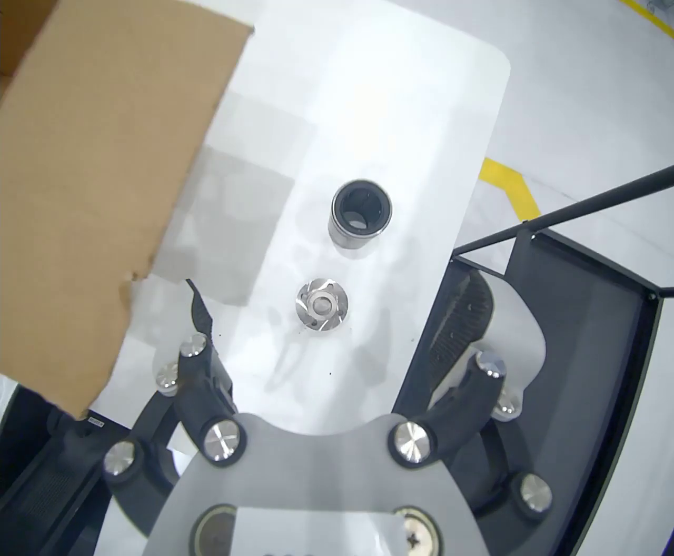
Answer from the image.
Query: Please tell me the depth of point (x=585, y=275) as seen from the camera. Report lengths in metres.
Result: Depth: 0.505 m.
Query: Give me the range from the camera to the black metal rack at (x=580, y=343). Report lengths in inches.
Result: Around 19.3 in.
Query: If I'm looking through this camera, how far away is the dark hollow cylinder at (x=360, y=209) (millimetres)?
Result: Approximately 254 mm.
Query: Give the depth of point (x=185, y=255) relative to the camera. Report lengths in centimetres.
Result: 27.5 cm from the camera.
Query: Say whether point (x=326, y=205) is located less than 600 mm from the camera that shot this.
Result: Yes.
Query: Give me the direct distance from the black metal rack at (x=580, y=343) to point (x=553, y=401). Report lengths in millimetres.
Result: It's about 137 mm.
